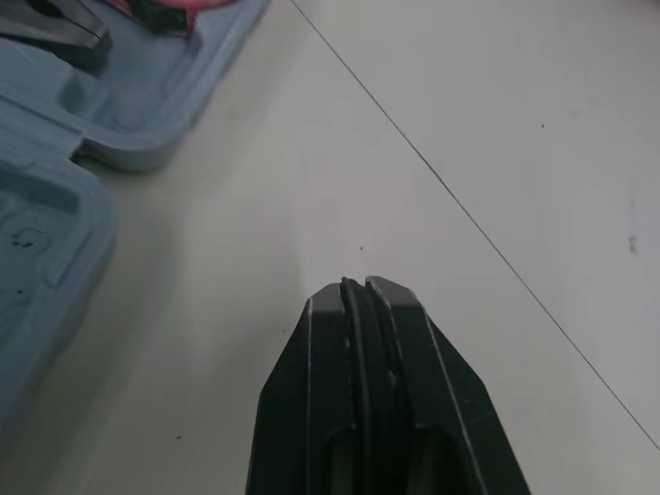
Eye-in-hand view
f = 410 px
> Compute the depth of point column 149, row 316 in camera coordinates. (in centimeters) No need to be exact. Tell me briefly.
Its depth is about 13 cm.
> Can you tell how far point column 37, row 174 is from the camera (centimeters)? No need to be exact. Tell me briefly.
11 cm or so.
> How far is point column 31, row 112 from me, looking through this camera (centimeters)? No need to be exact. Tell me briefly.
11 cm or so.
